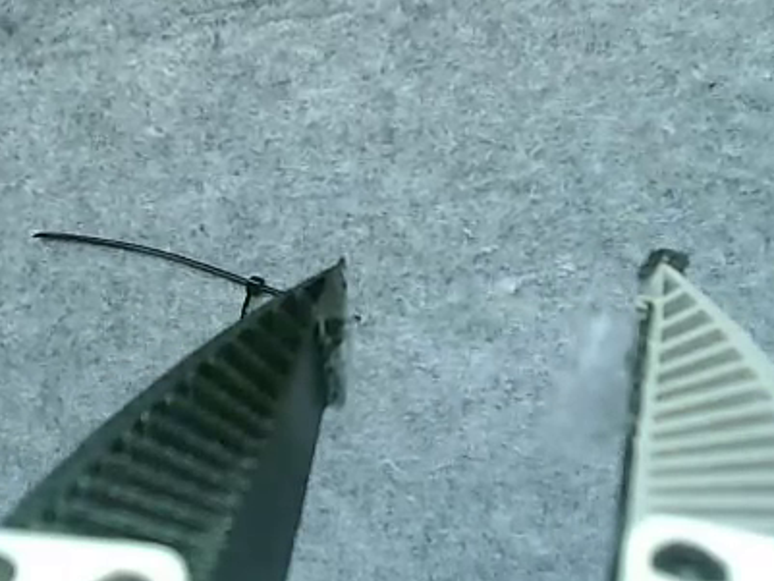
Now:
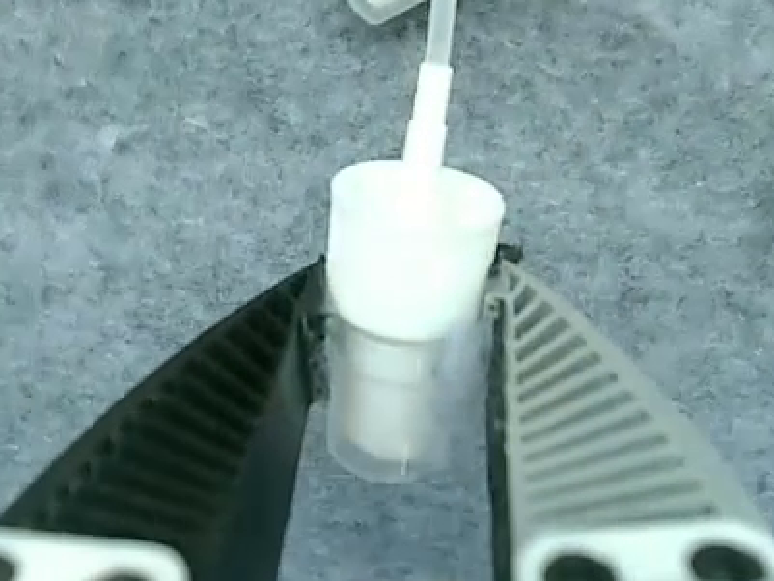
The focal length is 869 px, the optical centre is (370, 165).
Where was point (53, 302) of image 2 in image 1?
[470, 412]
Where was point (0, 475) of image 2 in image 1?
[436, 554]
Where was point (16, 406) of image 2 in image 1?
[444, 497]
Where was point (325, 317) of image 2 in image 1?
hidden
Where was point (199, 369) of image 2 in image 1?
on the gripper
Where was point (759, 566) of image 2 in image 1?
on the gripper
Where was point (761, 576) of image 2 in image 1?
on the gripper
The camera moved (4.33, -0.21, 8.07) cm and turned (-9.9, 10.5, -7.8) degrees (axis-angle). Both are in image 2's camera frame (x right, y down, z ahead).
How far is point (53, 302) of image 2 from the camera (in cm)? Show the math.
In image 1: (470, 412)
Lens distortion: small
With the camera's turn undone = (470, 412) rotated by (9.9, -10.5, 7.8) degrees = (286, 256)
Disparity in x = 286 - 53 = 233 px
Pixels from centre = 286 - 370 = -84 px
Depth = (focal length * move right - pixels from centre * move ahead) / disparity = (869 * 4.33 - (-84) * 8.07) / 233 = (3762.77 - (-677.88)) / 233 = 4440.65 / 233 = 19.1 cm
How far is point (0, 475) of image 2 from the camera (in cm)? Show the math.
In image 1: (436, 554)
Lens distortion: small
With the camera's turn undone = (436, 554) rotated by (9.9, -10.5, 7.8) degrees = (236, 382)
Disparity in x = 236 - 0 = 236 px
Pixels from centre = 236 - 370 = -134 px
Depth = (focal length * move right - pixels from centre * move ahead) / disparity = (869 * 4.33 - (-134) * 8.07) / 236 = (3762.77 - (-1081.38)) / 236 = 4844.15 / 236 = 20.5 cm
